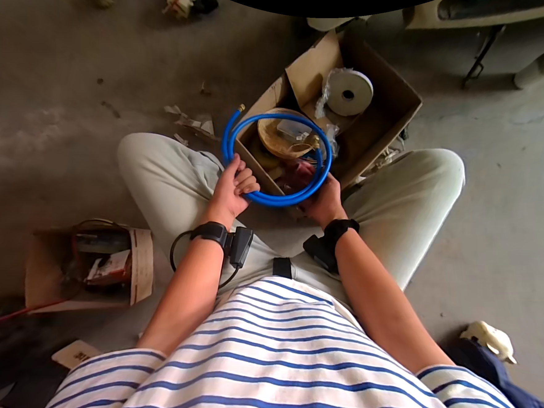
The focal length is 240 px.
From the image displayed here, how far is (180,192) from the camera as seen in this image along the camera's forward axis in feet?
1.461

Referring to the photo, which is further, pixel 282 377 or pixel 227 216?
pixel 227 216

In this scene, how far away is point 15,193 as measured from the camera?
0.908 meters

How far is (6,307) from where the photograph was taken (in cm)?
82.0

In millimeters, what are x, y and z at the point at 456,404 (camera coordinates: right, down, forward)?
(157, 171, 205)

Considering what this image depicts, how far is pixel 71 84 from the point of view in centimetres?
96.0

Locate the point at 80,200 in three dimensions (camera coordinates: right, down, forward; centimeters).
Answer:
(-71.6, -1.3, 89.9)

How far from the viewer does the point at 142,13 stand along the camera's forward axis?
1001 mm

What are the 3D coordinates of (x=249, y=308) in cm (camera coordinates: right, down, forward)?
(-2.7, 12.4, 28.6)

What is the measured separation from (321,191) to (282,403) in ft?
1.276

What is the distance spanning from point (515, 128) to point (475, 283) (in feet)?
2.123

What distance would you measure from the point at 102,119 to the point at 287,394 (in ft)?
3.641

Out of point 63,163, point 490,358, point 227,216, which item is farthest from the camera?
point 63,163

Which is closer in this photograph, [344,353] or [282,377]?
[282,377]

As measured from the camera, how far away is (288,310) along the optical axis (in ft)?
0.976

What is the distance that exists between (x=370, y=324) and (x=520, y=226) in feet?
3.188

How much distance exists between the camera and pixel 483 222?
0.941 metres

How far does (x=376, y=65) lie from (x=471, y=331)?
0.972 metres

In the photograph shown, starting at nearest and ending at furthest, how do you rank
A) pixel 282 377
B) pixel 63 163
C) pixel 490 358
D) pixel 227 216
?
pixel 282 377, pixel 227 216, pixel 490 358, pixel 63 163

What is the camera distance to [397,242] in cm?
43.7

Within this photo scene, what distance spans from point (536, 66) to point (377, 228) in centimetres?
106.2

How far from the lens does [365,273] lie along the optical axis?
0.380 m

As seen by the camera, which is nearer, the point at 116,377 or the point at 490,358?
the point at 116,377
